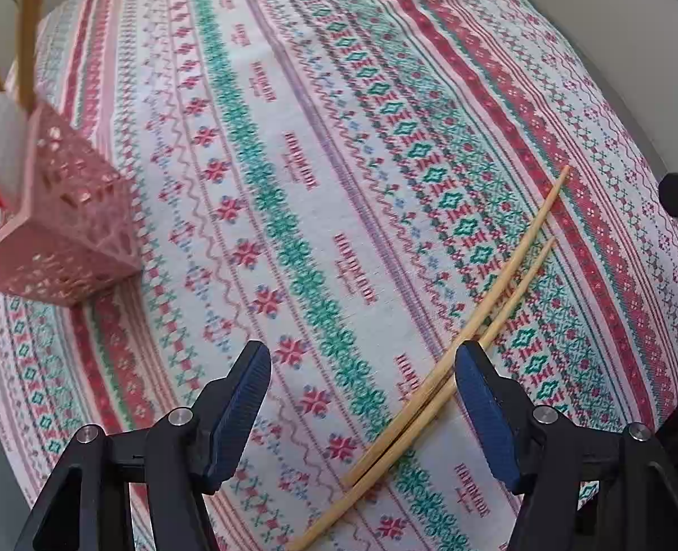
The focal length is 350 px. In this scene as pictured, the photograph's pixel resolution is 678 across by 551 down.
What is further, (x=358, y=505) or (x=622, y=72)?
(x=622, y=72)

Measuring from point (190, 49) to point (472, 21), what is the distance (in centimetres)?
24.2

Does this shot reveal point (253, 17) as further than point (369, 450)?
Yes

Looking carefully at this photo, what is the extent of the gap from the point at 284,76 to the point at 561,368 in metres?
0.26

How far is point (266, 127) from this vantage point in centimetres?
20.0

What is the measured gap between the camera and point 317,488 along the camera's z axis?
160mm

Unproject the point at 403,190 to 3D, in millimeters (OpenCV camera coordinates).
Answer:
(37, -49, 192)

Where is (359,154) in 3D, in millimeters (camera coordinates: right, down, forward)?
(11, -72, 196)

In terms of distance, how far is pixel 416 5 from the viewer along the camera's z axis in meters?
0.22

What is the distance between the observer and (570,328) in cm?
17.5

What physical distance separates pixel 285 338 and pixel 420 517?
12.7 centimetres

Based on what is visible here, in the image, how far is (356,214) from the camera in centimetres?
18.9

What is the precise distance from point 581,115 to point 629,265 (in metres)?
0.12

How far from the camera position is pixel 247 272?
0.18m

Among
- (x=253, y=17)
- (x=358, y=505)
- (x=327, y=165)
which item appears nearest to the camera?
(x=358, y=505)

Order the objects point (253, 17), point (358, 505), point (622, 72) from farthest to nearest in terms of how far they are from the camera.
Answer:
point (622, 72), point (253, 17), point (358, 505)

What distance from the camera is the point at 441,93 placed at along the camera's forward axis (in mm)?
203

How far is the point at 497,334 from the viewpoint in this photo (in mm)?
177

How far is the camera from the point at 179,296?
0.593ft

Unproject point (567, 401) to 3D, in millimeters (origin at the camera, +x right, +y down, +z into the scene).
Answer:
(136, 79, 166)

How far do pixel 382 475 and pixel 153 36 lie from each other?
39.0 cm

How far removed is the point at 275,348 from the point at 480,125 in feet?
0.62

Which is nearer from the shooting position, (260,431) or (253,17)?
(260,431)
